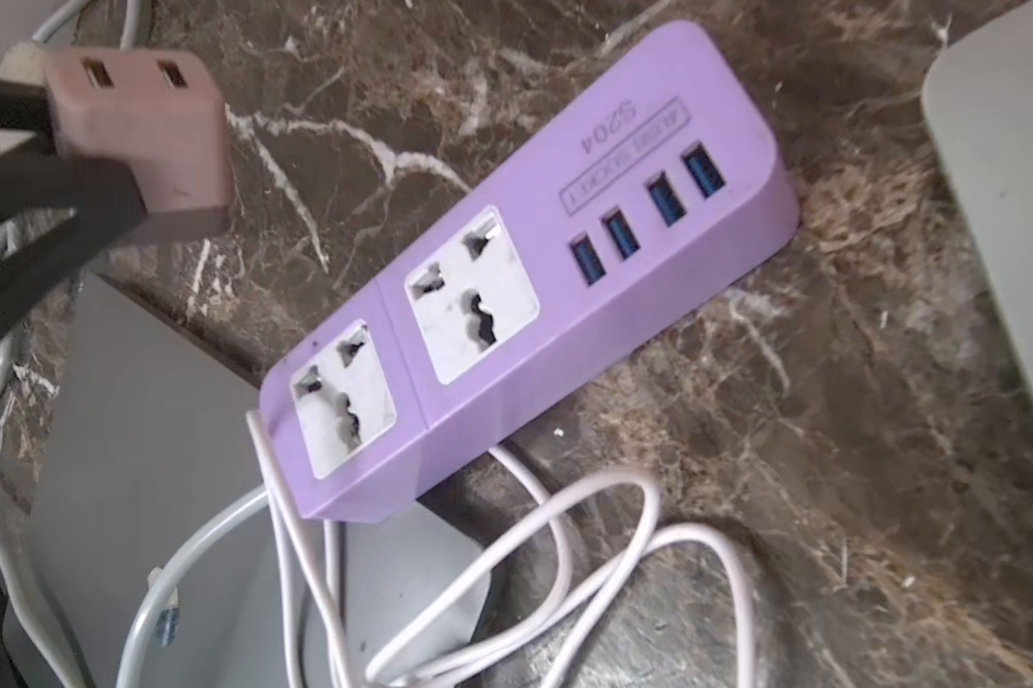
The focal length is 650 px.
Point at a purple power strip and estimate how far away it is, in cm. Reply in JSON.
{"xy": [641, 201], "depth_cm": 15.0}
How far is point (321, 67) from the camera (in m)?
0.27
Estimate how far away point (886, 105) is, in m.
0.15
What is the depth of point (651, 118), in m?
0.15
